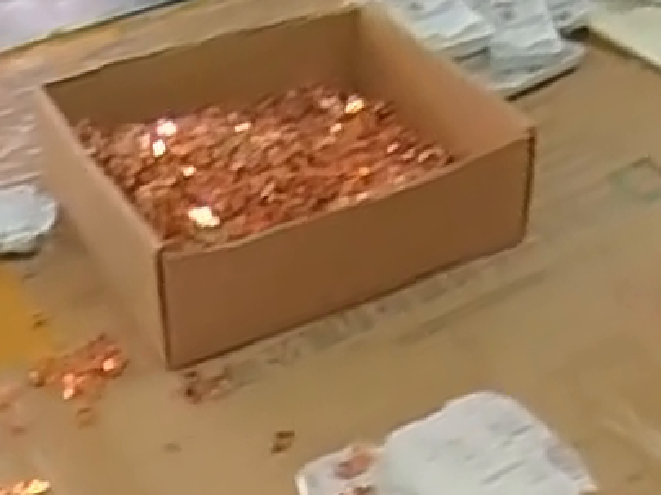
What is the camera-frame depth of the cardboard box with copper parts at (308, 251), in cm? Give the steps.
Edges: (93, 257), (514, 106)
Physical span across the line of sight: about 24.0 cm
Apparent span = sqrt((514 - 93)^2 + (257 - 106)^2) = 447 px
Focal length: about 1260 px
Depth = focal length * physical span / apparent span = 1260 * 24.0 / 447 = 67.7 cm
